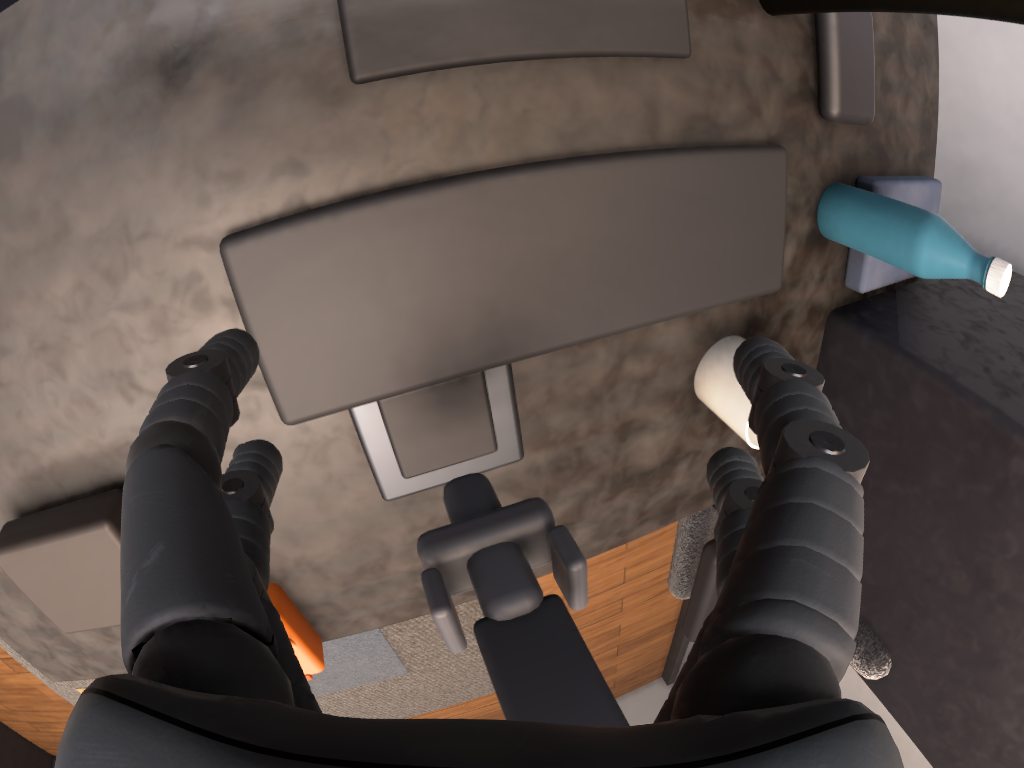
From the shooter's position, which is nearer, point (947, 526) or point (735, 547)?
point (735, 547)

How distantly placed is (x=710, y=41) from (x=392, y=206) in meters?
0.296

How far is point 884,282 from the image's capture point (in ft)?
1.594

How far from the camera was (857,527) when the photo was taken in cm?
5.7

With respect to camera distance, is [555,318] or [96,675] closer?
[555,318]

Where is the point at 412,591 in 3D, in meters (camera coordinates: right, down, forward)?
(-0.111, 0.231, 0.509)

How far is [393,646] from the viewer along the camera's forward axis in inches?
68.34

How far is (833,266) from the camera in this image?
0.488 meters

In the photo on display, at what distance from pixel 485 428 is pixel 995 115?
109.5 cm

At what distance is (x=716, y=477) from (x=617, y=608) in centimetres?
232.3

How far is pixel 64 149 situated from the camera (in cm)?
20.7

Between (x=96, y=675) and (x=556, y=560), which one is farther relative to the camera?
(x=96, y=675)

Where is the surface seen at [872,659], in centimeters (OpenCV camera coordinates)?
(51.5, 39.3, 49.4)

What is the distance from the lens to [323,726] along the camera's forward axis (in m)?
0.032

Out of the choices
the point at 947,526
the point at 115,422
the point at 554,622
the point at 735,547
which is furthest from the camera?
the point at 947,526

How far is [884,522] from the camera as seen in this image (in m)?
0.488

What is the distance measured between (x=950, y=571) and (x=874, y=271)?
1.218 feet

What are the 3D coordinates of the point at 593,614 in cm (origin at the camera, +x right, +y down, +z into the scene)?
(38.0, 107.5, 211.2)

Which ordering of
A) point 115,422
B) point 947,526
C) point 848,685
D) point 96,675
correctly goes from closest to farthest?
1. point 115,422
2. point 947,526
3. point 96,675
4. point 848,685

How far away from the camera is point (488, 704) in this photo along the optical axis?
7.555ft

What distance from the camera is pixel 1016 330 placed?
1.392 feet

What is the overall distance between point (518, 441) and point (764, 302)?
0.980 ft

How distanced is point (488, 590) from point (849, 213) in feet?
1.560
